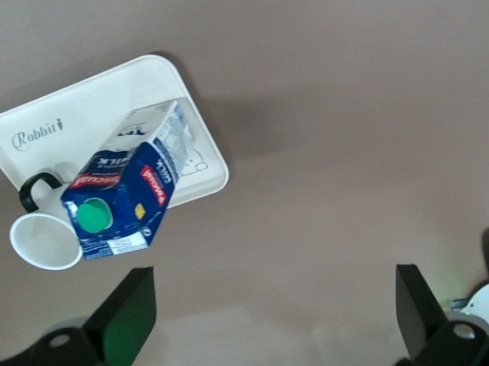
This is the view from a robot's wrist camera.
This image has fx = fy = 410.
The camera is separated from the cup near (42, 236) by 58 centimeters.
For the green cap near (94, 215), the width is 3 centimeters.
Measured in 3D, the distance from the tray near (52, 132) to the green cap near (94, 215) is 26 centimeters.
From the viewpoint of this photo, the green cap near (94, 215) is 38 centimeters away.
